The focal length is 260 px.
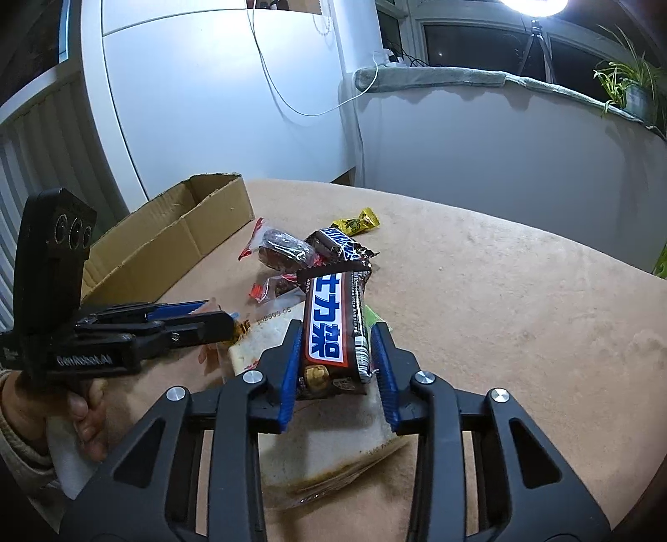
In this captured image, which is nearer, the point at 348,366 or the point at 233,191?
the point at 348,366

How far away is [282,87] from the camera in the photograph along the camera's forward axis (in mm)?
479

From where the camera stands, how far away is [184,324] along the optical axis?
127mm

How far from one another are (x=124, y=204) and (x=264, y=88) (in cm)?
36.9

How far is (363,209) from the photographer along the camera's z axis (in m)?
0.279

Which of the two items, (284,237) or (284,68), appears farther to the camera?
(284,68)

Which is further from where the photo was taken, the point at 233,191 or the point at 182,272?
the point at 233,191

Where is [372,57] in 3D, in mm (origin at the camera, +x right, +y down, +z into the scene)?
(132, -724, 677)

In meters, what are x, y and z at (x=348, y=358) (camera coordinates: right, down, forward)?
(0.006, 0.038, 0.099)

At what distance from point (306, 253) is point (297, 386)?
0.136m

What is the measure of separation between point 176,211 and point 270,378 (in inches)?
16.03

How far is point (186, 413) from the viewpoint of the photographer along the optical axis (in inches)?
2.30

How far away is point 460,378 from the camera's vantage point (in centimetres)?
13.6

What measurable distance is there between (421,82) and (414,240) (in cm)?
54.4

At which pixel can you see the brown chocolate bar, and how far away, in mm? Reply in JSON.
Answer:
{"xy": [333, 328], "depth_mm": 111}

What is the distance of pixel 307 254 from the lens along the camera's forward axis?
0.717 feet

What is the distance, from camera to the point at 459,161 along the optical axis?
0.594m

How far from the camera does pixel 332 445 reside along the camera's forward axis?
0.093 metres
